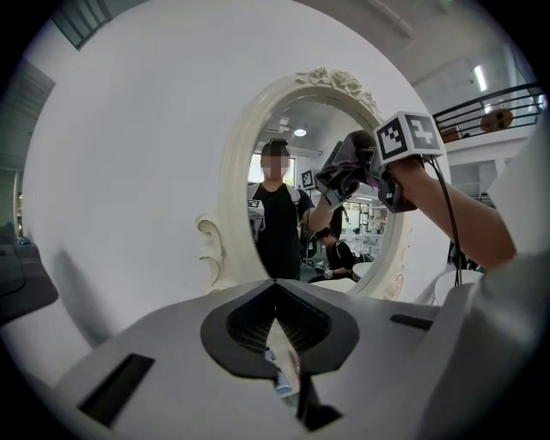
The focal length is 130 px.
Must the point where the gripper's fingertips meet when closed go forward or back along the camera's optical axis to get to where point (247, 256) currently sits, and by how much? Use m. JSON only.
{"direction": "forward", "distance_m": 0.101}

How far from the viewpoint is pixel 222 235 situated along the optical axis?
0.20 metres

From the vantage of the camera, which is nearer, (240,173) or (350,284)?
(240,173)

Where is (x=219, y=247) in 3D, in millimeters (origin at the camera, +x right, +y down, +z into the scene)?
(-92, 48, 205)

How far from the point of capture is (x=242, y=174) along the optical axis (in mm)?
201

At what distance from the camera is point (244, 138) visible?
0.645ft

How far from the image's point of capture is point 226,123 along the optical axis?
0.626 feet

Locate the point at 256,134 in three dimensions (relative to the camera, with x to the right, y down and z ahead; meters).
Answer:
(-0.031, -0.147, 0.201)

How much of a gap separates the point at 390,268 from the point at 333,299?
0.40 metres

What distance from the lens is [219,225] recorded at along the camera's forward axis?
0.645 ft

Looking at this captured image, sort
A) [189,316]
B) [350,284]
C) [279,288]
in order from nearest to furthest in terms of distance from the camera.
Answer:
[189,316]
[279,288]
[350,284]

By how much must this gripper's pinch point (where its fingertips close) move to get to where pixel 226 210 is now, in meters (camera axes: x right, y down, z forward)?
(-0.084, -0.067, 0.088)

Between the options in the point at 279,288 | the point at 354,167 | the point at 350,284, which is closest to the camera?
the point at 279,288

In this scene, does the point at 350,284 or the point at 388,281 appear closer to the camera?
the point at 388,281

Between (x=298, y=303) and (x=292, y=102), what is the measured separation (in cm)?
37.9

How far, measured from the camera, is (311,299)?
0.07 meters

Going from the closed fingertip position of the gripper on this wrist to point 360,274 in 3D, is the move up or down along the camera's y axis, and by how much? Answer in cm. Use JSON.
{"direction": "down", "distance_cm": 39.3}

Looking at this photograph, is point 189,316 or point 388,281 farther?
point 388,281

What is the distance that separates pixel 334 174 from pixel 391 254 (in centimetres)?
30.5

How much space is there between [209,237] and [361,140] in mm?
388

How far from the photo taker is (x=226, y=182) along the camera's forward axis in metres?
0.20

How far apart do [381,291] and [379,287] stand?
3.5 centimetres

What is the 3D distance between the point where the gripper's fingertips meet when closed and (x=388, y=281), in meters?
0.43

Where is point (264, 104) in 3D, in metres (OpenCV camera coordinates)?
(-0.020, -0.217, 0.198)

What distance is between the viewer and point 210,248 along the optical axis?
0.21 meters

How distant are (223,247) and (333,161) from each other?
293mm

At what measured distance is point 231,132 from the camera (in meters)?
0.19
